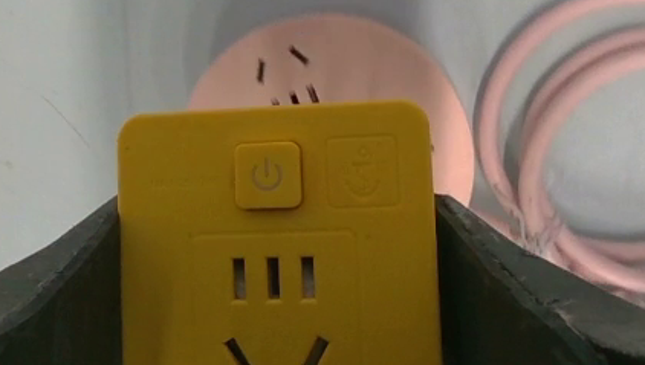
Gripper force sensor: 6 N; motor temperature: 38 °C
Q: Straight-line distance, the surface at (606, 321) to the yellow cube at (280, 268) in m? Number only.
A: 0.054
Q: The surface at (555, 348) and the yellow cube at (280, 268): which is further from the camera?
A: yellow cube at (280, 268)
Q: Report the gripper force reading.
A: The gripper force reading is 6 N.
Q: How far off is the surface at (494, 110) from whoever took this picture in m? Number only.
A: 0.236
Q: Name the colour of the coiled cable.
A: Pink
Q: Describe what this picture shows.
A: A yellow socket block with a power button is held between dark gripper fingers, above a round pink object with slots and a coiled pink cable on a pale surface.
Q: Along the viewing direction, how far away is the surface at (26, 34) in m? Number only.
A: 0.249
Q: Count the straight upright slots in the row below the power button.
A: Three
